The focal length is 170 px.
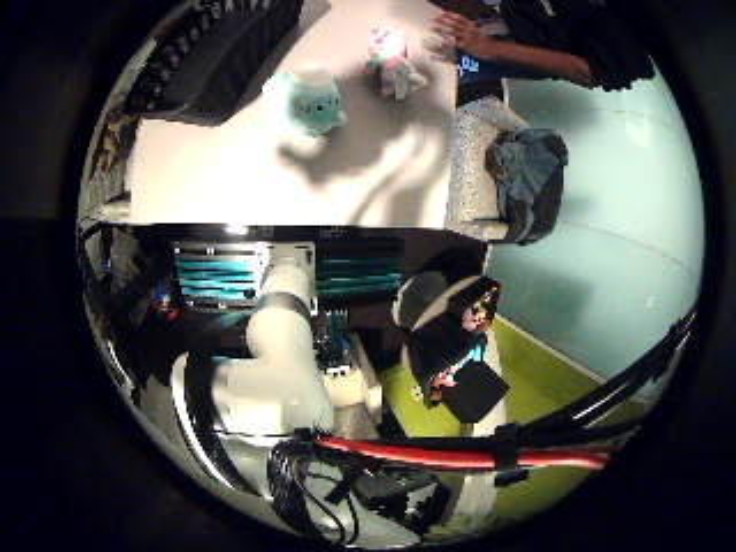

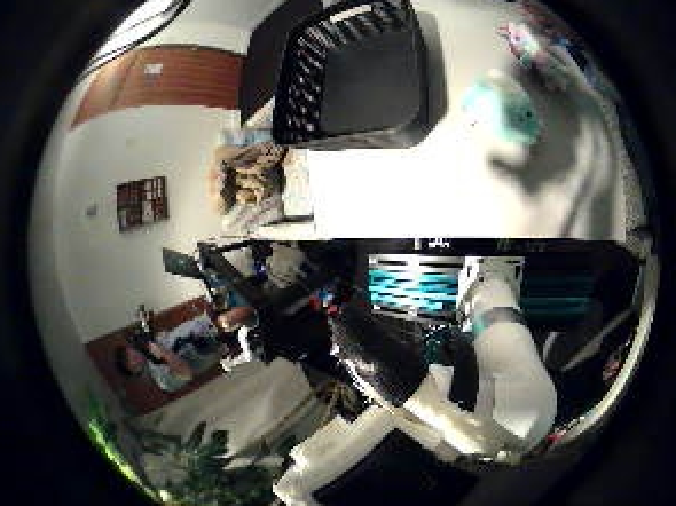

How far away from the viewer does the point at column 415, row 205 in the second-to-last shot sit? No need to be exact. Approx. 40 centimetres
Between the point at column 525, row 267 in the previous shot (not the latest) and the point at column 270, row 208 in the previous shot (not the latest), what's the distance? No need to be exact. Approx. 207 centimetres
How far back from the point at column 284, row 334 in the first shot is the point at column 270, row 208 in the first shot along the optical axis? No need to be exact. Approx. 11 centimetres
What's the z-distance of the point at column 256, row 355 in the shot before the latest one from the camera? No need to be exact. Approx. 14 centimetres
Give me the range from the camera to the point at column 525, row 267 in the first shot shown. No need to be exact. Approx. 149 centimetres
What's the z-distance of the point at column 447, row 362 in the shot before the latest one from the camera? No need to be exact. Approx. 65 centimetres
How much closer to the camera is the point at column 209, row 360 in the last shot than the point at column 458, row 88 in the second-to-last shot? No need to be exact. 32 centimetres
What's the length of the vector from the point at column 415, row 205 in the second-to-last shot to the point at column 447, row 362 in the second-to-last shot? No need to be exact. Approx. 72 centimetres
